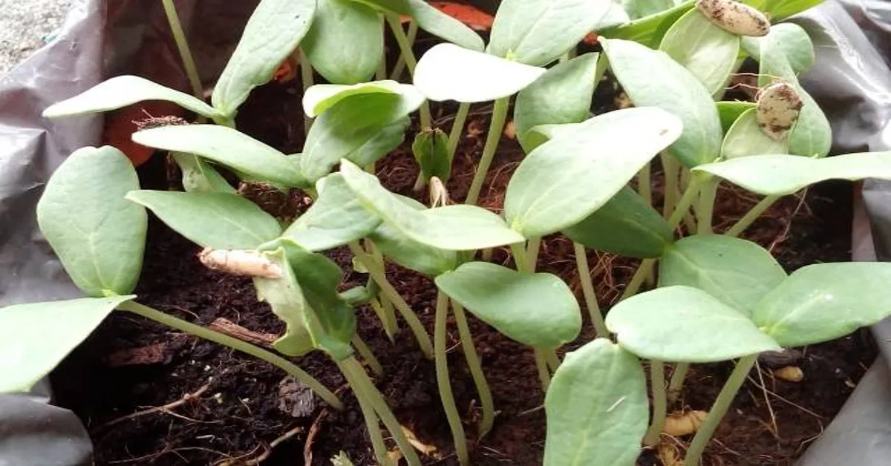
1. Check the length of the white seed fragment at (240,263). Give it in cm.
1.5 cm
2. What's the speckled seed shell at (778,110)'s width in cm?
0.8 cm
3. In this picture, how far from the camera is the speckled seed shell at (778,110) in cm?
24.1 cm
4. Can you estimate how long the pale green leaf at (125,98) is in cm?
3.4 cm
